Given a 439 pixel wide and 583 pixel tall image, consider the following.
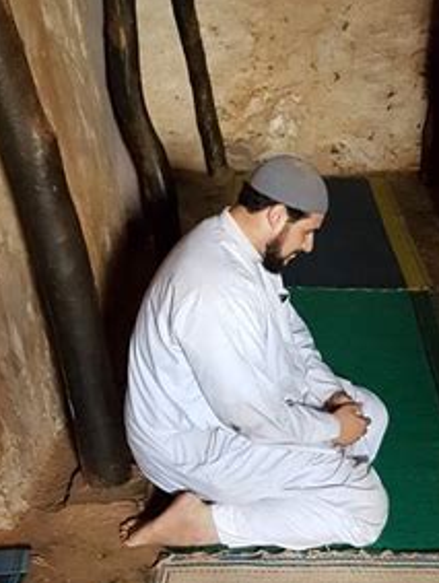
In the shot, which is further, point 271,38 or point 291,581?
point 271,38

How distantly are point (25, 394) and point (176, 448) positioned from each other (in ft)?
1.85

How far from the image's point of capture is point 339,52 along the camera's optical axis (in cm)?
589

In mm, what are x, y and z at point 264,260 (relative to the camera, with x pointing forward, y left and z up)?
(2507, -125, 83)

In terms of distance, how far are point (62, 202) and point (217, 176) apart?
10.8 ft

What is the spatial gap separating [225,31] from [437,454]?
3612mm

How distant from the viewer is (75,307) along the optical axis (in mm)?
2725

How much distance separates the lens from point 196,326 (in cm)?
238

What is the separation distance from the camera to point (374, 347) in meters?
3.79

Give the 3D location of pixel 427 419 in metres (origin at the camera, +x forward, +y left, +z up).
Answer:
(3.28, -0.76, -0.47)

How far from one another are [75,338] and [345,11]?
3.79 metres

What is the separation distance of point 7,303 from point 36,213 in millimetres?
310

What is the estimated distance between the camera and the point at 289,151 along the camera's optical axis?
239 inches

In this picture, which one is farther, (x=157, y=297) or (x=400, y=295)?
(x=400, y=295)

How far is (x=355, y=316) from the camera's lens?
4.04 metres

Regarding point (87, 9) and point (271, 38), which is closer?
point (87, 9)

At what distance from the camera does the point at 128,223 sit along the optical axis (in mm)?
4449

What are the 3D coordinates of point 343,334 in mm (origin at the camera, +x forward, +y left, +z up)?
(3884, -529, -186)

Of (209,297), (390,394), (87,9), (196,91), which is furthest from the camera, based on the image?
(196,91)

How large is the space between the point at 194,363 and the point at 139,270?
1.99m

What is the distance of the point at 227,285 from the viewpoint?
94.0 inches

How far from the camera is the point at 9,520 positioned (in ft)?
8.94

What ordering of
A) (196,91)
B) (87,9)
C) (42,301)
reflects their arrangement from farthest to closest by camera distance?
1. (196,91)
2. (87,9)
3. (42,301)
